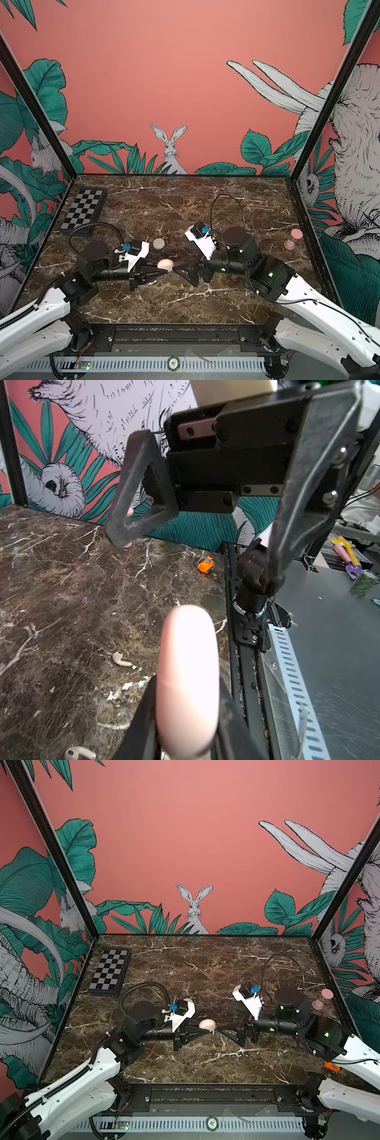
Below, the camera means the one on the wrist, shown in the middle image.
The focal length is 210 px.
Operator: Taking depth into account, what's the distance between the case at pixel (x=188, y=676) and point (x=375, y=478)? Round it.
Robot: About 80 centimeters
Operator: Taking depth into account, what's the distance between point (x=338, y=564) and point (x=231, y=569)? Round it.
Robot: About 44 centimeters
Operator: Would you say point (x=375, y=478) is behind the earbuds at pixel (x=121, y=659), depth-wise, from the camera's view?
Robot: Yes
Operator: camera to the case at pixel (x=188, y=676) distance pls
Round it.
Robot: About 6 centimeters
Operator: What's the camera depth reading for point (x=248, y=681)? Round it.
Robot: About 37 centimeters
Operator: Length of the straight line joining the earbuds at pixel (x=121, y=659) and point (x=260, y=455)? Round it.
Robot: About 33 centimeters
Operator: How far into the scene is point (x=338, y=564), counting from the camera? Round it.
Robot: About 78 centimeters
Operator: Tell me how far into the scene point (x=260, y=455) sits, measured from the camera. Round it.
Robot: About 14 centimeters
